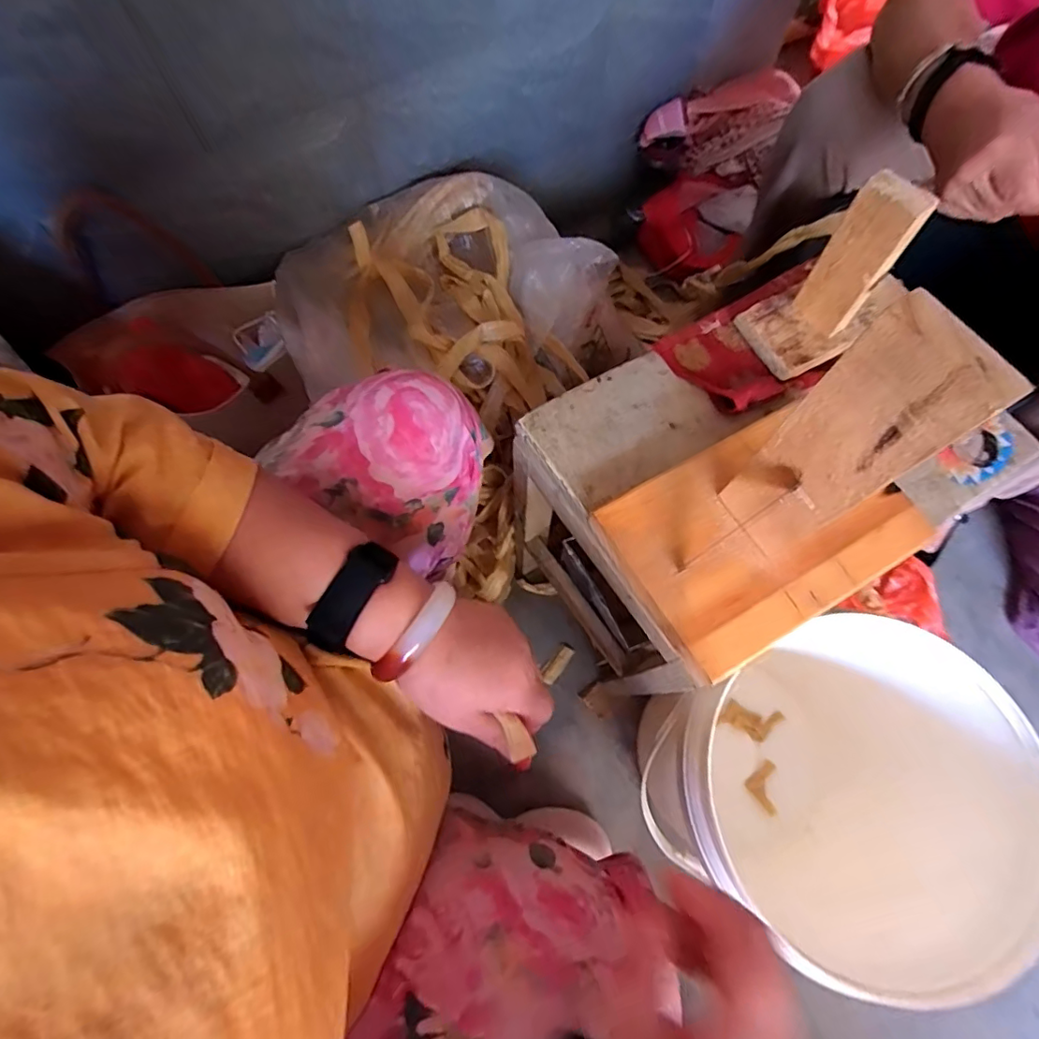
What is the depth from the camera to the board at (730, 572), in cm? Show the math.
Opposite edges: (671, 642), (902, 493)
True span parallel to the image plane ≈ 19.7 cm
Span in the image = √((902 − 671)² + (642 − 493)²) = 275 px
Focal length ≈ 540 px
Distance from the camera = focal length × true span ÷ span in the image = 540 × 19.7 ÷ 275 = 38.7 cm
